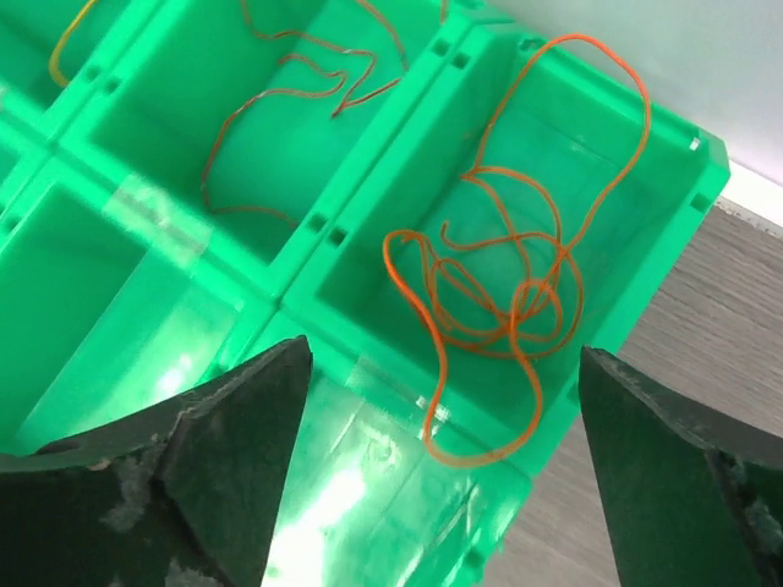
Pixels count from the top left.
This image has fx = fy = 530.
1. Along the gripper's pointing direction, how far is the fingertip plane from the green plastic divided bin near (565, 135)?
Approx. 170 millimetres.
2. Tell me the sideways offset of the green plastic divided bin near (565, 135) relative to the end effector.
About 65 millimetres to the right.
